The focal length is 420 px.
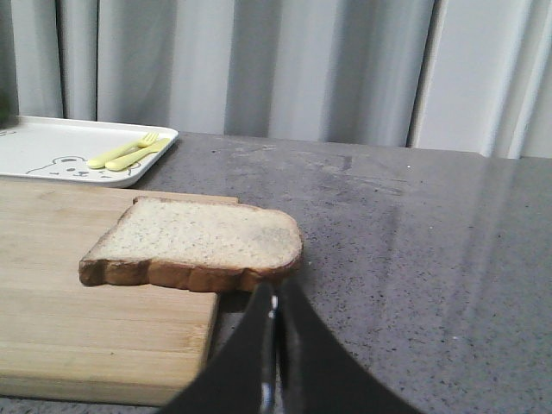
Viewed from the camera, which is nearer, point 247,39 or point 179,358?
point 179,358

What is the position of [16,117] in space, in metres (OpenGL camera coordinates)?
(-0.408, 0.126, -0.682)

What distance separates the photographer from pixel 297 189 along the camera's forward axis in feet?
1.66

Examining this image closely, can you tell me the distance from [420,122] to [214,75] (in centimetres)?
36.2

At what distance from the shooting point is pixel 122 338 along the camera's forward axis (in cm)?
22.3

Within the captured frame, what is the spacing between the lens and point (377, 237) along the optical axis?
398 mm

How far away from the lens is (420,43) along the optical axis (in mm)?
693

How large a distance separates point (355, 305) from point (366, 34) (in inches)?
21.37

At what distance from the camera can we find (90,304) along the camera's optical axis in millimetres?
248

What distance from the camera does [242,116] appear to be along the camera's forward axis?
0.75m

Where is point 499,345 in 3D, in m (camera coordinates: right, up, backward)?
(0.141, -0.092, -0.267)

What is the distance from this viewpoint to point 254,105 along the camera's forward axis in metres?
0.75

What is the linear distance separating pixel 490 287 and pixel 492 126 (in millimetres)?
467

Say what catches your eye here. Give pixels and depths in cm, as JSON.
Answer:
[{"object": "bread", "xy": [200, 244], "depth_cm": 29.2}, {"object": "white tray", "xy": [52, 147], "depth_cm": 58.1}]

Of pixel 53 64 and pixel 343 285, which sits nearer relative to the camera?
pixel 343 285

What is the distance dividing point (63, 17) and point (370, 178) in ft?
1.79

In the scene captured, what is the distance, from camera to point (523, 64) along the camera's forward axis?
674 mm
